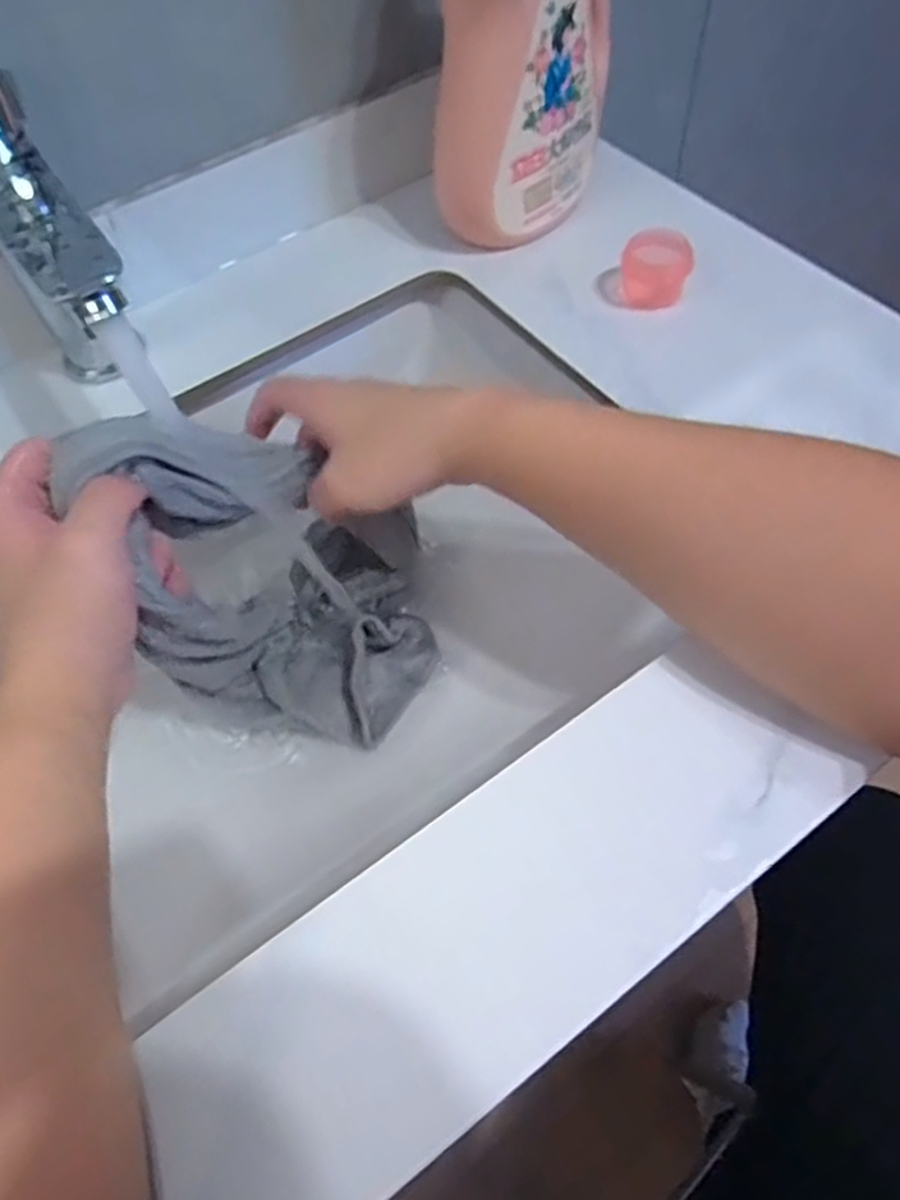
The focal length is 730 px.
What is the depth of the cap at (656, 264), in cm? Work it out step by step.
Edge pixels: (657, 228), (657, 309)
Actual size ≈ 5.0 cm
Size in the image = 309 − 228 = 81 px
Distance from the camera = focal length × actual size ÷ size in the image = 730 × 5.0 ÷ 81 = 45.1 cm
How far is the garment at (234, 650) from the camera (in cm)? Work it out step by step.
Edge pixels: (52, 444), (437, 663)
Actual size ≈ 24.1 cm
Size in the image = √((437 − 52)² + (663 − 444)²) = 443 px
Distance from the camera = focal length × actual size ÷ size in the image = 730 × 24.1 ÷ 443 = 39.7 cm
